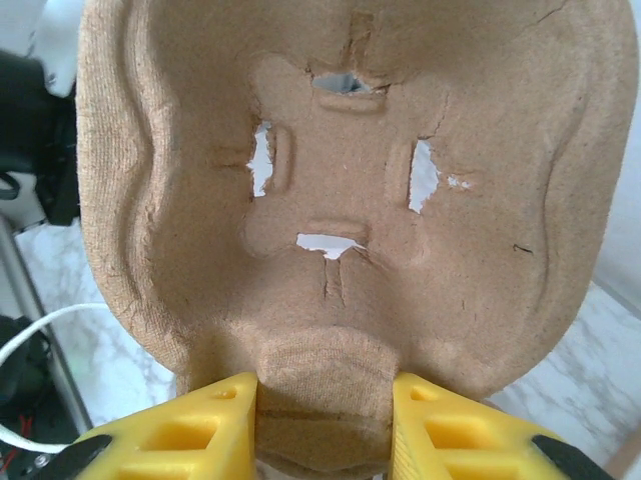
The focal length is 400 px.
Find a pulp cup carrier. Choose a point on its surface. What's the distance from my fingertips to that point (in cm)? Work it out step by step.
Where the fingertips would meet: at (322, 393), depth: about 9.3 cm
Pulp cup carrier: at (502, 249), depth: about 9.2 cm
Forward = object depth - fingertip depth = 9.2 - 9.3 = -0.1 cm
Right of the fingertips: about 4.2 cm
Down from the fingertips: about -3.4 cm
Distance = sqrt(forward^2 + right^2 + down^2) = sqrt((-0.1)^2 + 4.2^2 + (-3.4)^2) = 5.4 cm
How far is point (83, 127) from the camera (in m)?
0.074
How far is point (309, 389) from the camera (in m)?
0.083
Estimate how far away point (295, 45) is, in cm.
9.1
